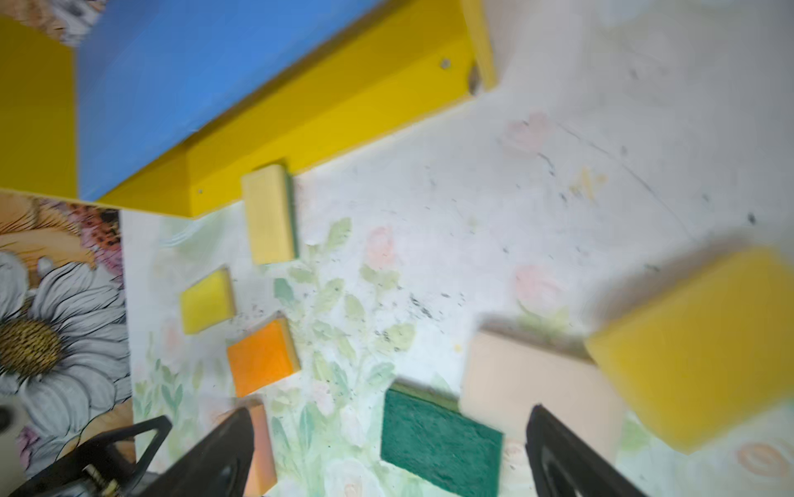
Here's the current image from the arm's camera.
- the cream rectangular foam sponge located at [517, 377] left/right of gripper: right
- end effector to the yellow sponge located at [208, 299] axial: 0.308 m
- remaining stroke from the fingertips to the cream rectangular foam sponge located at [517, 377]: 0.101 m
- the yellow sponge located at [208, 299] side-to-side offset from the fingertips: left: 0.280 m
